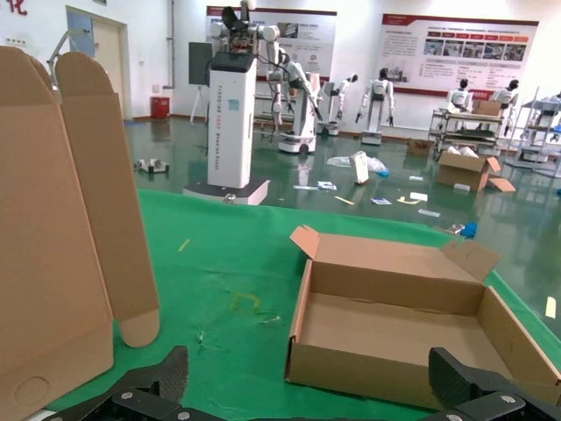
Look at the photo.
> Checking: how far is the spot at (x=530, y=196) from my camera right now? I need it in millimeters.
3655 millimeters
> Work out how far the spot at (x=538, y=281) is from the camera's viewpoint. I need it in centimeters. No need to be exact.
195 centimeters
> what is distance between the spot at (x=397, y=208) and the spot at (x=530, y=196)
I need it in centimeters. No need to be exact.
172 centimeters
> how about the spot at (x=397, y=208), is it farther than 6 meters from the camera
No
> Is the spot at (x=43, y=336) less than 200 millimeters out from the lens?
No
